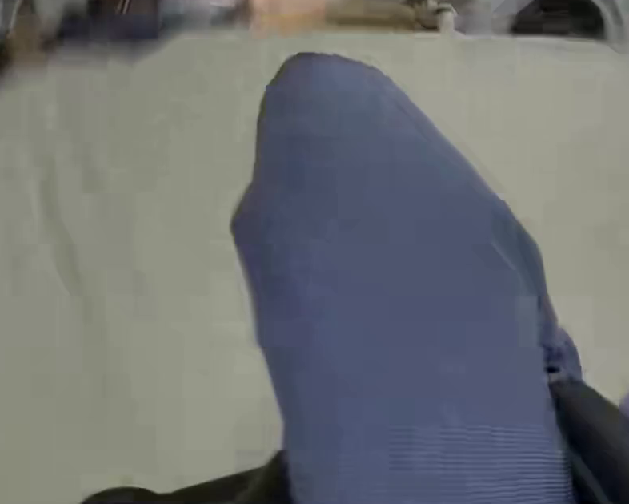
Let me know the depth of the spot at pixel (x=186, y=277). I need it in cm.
Around 36.8 cm.
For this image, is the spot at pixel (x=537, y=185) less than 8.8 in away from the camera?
Nope.
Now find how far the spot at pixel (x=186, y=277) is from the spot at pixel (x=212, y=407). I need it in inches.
Around 4.8 in.
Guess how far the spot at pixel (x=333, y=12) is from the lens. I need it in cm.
Around 194.0 cm.
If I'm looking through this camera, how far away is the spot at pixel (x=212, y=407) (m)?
Around 0.279 m.
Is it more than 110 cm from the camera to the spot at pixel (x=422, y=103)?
Nope.
